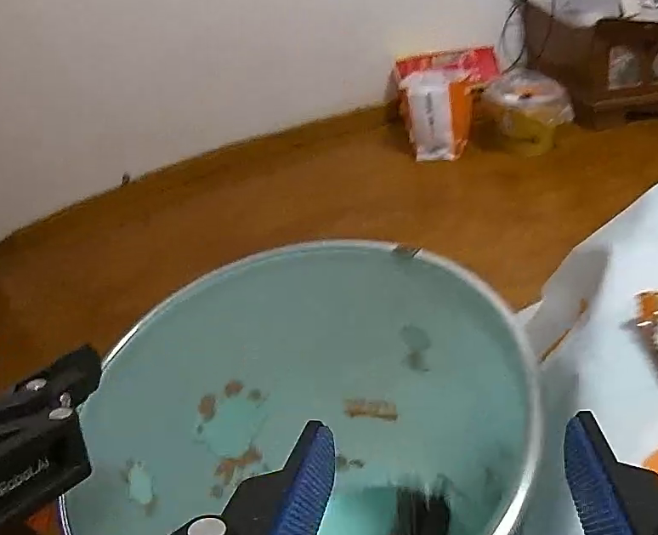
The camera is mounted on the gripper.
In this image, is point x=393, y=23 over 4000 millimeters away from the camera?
nope

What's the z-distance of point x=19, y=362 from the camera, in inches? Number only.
53.5

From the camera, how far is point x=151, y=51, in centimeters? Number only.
170.1

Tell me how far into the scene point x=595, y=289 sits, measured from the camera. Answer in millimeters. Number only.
216

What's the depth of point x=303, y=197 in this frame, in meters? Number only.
1.631

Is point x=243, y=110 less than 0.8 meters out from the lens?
nope

